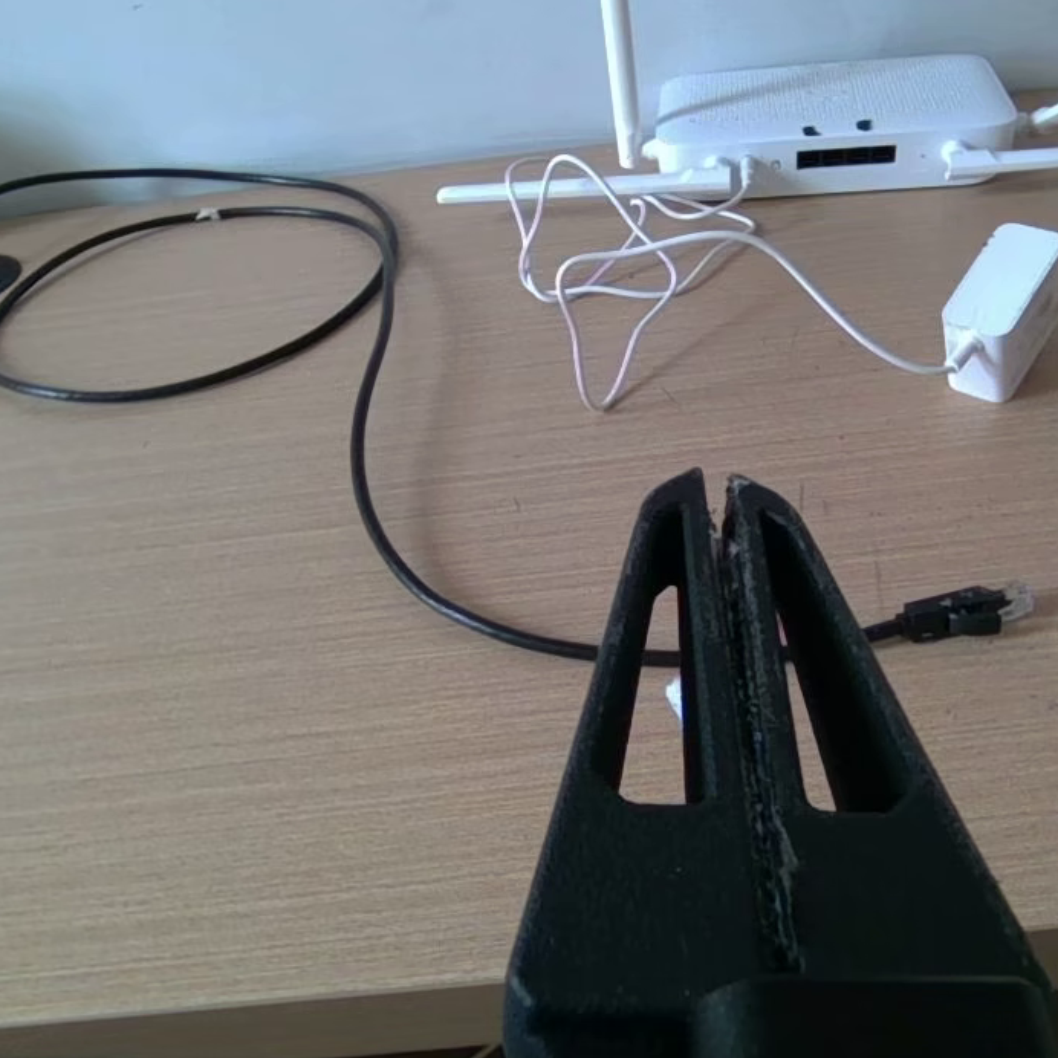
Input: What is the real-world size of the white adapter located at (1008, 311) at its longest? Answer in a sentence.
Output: I'd put the white adapter located at (1008, 311) at 0.07 metres.
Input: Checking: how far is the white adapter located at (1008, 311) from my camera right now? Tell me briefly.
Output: 0.39 metres.
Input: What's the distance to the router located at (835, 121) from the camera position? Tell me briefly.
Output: 0.56 metres or so.
